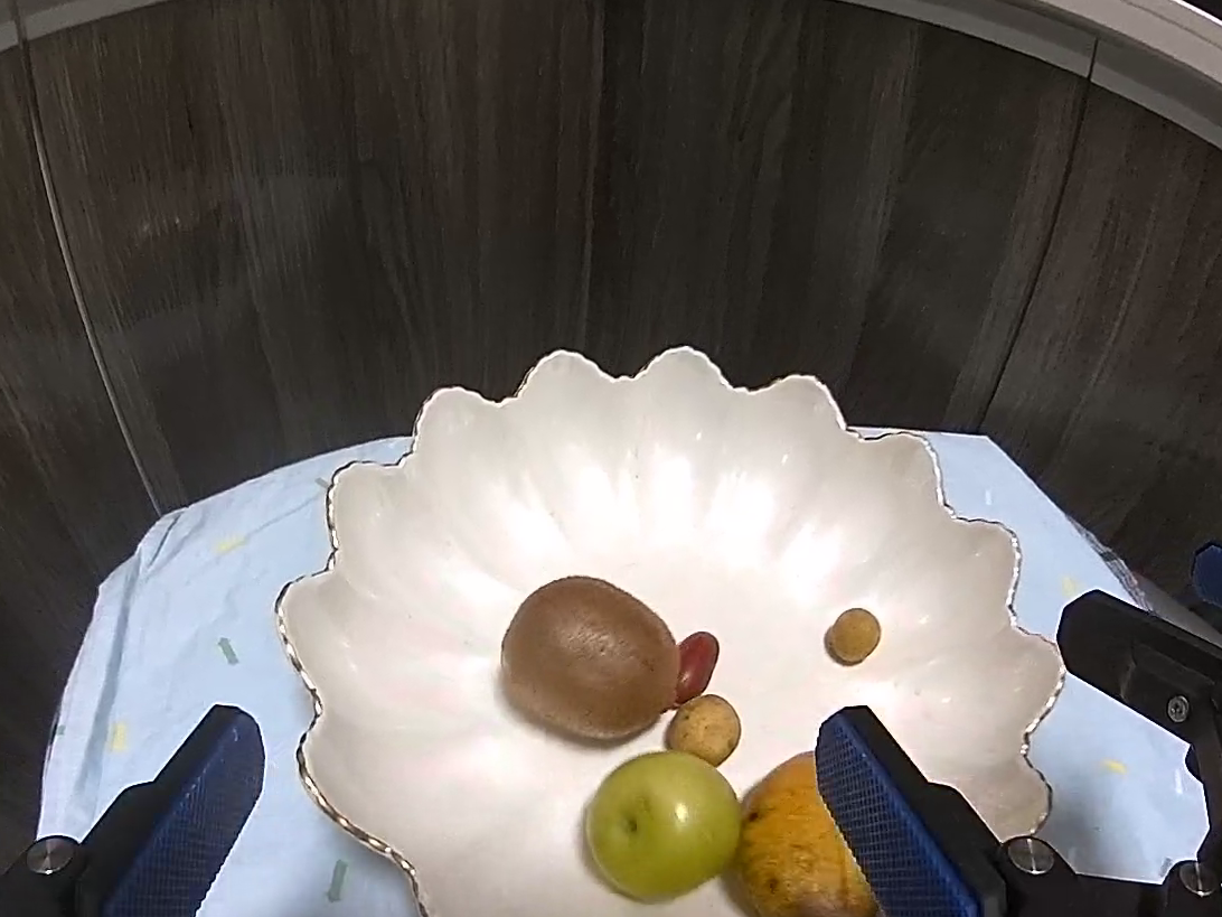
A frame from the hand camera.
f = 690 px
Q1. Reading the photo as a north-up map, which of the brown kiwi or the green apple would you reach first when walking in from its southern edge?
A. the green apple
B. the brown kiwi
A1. A

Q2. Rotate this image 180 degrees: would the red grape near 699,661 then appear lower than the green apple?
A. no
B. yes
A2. B

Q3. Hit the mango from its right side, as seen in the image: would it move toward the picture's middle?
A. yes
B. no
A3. A

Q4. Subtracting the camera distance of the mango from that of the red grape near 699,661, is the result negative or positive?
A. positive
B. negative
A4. A

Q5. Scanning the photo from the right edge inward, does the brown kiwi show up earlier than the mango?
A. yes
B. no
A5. B

